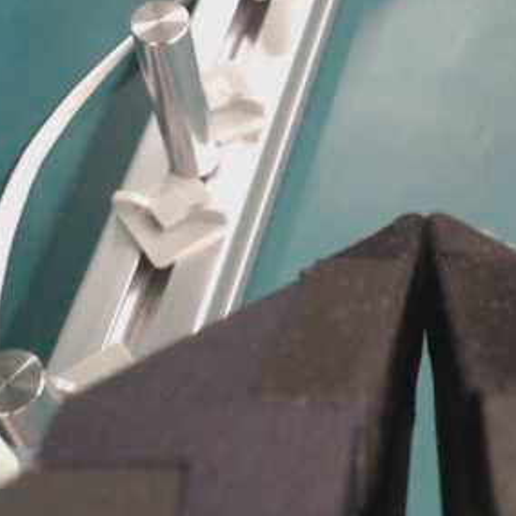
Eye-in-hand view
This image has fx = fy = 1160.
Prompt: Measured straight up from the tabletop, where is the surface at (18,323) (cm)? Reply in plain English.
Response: It's 0.0 centimetres up.

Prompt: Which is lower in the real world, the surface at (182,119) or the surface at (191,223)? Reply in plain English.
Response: The surface at (191,223) is lower.

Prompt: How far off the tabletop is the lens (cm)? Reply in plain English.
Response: It's 26.1 centimetres up.

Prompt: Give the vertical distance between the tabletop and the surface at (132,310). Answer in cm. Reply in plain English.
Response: It's 2.6 centimetres up.

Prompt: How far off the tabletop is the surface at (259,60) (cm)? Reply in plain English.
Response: Its height is 3.0 centimetres.

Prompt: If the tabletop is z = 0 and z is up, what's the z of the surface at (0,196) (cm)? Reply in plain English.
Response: Its height is 0.0 centimetres.

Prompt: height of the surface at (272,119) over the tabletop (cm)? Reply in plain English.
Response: It's 2.8 centimetres up.

